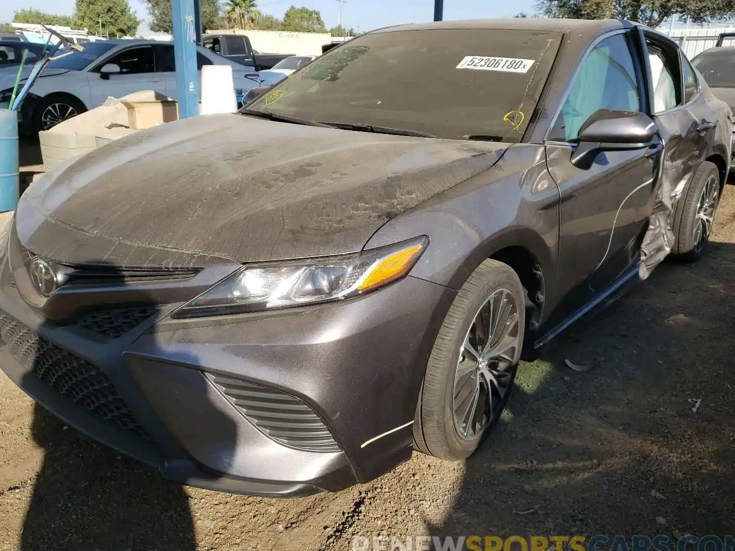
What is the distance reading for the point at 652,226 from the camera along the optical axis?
3.86 m

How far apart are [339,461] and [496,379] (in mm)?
949

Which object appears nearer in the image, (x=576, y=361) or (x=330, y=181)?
(x=330, y=181)

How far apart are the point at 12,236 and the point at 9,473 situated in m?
0.88

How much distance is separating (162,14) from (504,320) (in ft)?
173

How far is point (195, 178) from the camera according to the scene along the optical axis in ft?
7.42

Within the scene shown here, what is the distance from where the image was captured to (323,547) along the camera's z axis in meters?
2.06

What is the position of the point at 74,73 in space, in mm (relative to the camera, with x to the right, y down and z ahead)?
(-4594, -3166, 9915)

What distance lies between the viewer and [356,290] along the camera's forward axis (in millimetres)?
1784

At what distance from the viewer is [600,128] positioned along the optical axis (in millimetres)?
2622

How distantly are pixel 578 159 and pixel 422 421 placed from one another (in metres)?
1.34

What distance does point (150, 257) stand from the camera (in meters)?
1.85

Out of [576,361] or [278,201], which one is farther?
[576,361]

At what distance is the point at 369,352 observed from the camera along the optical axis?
1.79 metres

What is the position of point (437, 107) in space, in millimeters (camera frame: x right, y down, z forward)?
(314, -759, 2874)

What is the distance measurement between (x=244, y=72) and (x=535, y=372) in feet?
31.4

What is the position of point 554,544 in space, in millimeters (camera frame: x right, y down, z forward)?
(612, 882, 2084)

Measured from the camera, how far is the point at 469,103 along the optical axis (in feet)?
9.28

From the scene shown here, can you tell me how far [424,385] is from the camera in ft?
6.76

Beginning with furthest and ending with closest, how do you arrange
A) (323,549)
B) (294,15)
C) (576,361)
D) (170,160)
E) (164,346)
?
1. (294,15)
2. (576,361)
3. (170,160)
4. (323,549)
5. (164,346)

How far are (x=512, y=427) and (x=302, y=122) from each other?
5.54 ft

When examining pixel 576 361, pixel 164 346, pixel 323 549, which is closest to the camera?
pixel 164 346

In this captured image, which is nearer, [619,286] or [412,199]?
[412,199]
